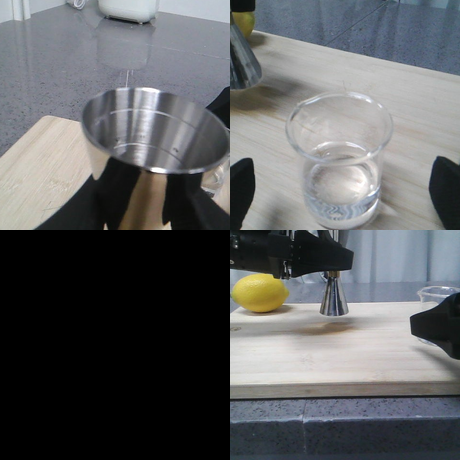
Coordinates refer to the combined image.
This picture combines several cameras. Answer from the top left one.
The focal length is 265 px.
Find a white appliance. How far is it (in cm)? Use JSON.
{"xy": [130, 3], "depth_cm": 87.1}
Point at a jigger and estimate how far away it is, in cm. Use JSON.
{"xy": [154, 149], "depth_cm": 10.8}
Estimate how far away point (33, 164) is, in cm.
25.4
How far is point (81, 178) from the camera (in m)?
0.248
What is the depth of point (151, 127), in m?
0.106
